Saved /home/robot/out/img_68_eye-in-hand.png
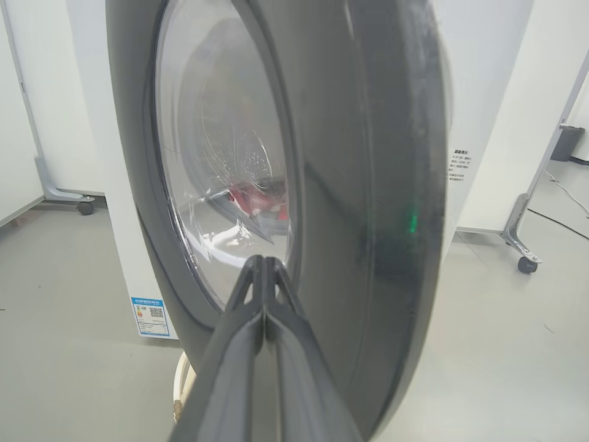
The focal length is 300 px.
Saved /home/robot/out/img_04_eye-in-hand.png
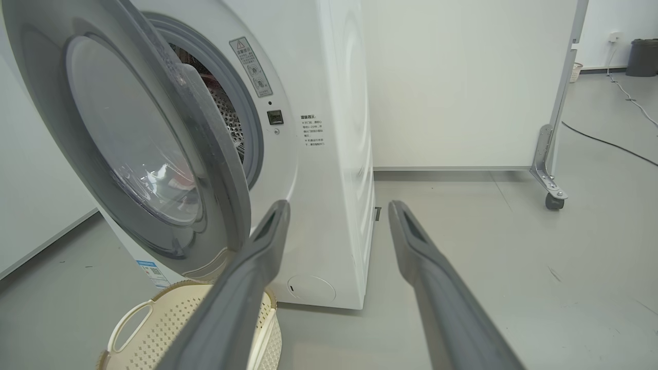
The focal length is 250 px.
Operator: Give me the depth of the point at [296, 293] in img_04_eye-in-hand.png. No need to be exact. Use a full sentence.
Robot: Looking through the camera, the point at [296, 293] in img_04_eye-in-hand.png is about 56cm away.
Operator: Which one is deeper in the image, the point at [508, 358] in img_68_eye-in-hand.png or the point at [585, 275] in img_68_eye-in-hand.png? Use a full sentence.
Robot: Of the pair the point at [585, 275] in img_68_eye-in-hand.png and the point at [508, 358] in img_68_eye-in-hand.png, the one farther out is the point at [585, 275] in img_68_eye-in-hand.png.
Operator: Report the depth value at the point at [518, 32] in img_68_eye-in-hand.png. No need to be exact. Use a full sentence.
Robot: The estimated depth of the point at [518, 32] in img_68_eye-in-hand.png from the camera is 38cm.
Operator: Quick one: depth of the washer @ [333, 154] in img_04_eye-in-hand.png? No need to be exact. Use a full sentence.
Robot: The range from the camera to the washer @ [333, 154] in img_04_eye-in-hand.png is 36cm.
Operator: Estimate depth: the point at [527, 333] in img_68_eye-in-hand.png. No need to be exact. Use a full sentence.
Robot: The point at [527, 333] in img_68_eye-in-hand.png lies at roughly 77cm from the camera.
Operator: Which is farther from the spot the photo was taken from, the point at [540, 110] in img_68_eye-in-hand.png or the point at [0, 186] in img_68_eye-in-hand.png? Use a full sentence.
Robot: Between the point at [540, 110] in img_68_eye-in-hand.png and the point at [0, 186] in img_68_eye-in-hand.png, the one lying at greater depth is the point at [540, 110] in img_68_eye-in-hand.png.
